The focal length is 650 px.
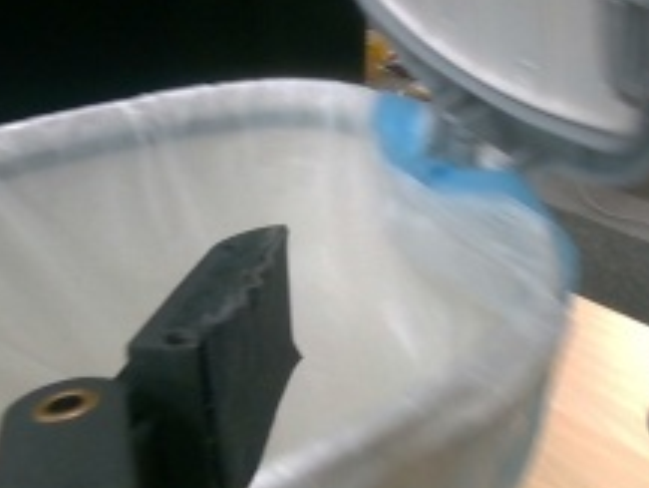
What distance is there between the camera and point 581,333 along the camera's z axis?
0.471 metres

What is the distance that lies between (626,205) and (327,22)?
879mm

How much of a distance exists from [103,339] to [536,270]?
0.669 feet

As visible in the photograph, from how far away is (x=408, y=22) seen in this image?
24.9cm

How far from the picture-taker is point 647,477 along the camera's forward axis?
37.4 cm

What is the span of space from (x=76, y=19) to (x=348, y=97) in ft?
2.166

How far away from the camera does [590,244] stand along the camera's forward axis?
58.08 inches

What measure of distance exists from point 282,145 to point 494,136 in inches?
4.03

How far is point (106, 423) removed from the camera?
2.57 inches

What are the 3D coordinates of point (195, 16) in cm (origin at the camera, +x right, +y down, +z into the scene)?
(-19.4, -35.0, 102.4)

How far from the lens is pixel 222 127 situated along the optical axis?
281 millimetres

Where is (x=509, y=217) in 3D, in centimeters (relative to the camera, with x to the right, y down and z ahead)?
(5.6, -0.8, 19.0)

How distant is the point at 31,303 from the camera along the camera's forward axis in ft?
0.910

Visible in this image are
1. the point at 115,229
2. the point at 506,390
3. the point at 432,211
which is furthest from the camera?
the point at 115,229

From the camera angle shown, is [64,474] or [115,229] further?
[115,229]

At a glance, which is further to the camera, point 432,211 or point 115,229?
point 115,229

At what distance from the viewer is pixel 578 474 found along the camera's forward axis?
381 millimetres

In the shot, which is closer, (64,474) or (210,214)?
(64,474)

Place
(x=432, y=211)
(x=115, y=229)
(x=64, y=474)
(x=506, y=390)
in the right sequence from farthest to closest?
(x=115, y=229), (x=432, y=211), (x=506, y=390), (x=64, y=474)

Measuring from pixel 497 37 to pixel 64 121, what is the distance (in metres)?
0.165

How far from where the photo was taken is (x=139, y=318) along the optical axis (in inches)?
12.07

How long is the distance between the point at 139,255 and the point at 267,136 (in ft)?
0.248

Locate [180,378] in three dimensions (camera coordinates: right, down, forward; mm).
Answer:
(-15, 14, 71)
